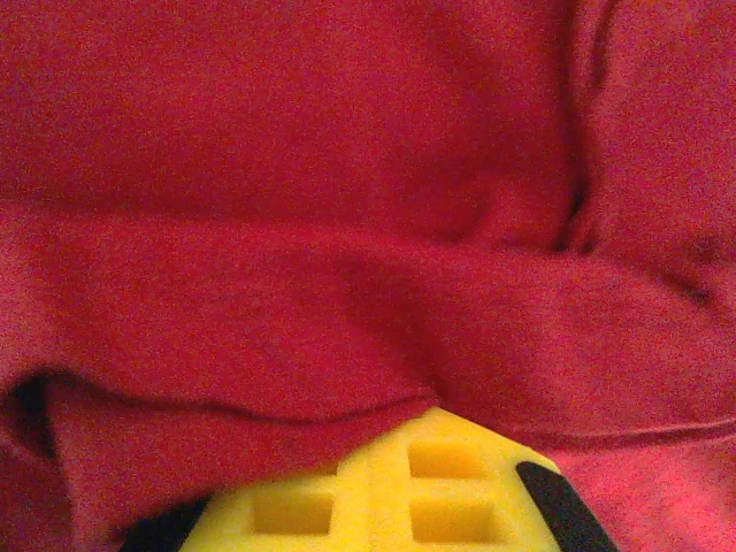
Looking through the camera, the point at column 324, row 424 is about 6.8 cm away.
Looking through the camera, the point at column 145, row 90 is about 7.0 cm away.
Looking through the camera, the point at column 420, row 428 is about 7.4 cm away.
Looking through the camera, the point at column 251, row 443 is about 6.3 cm away.
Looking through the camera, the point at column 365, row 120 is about 8.5 cm away.
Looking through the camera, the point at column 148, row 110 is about 7.1 cm away.
